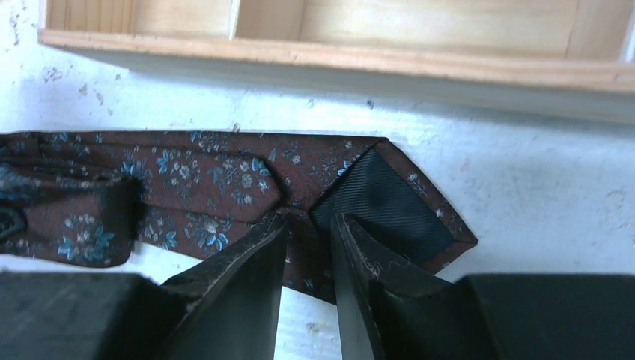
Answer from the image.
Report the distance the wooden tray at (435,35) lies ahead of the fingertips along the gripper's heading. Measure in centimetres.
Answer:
Still 4.7 centimetres.
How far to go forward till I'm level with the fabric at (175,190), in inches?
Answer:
1.0 inches ahead.
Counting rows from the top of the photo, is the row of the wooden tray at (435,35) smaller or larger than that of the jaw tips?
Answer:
The row number is smaller for the wooden tray at (435,35).
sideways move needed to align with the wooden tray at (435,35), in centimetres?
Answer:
Around 5.2 centimetres to the right.
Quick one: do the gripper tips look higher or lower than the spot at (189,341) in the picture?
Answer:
The gripper tips are higher in the picture.
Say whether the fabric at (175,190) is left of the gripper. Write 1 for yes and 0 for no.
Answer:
1
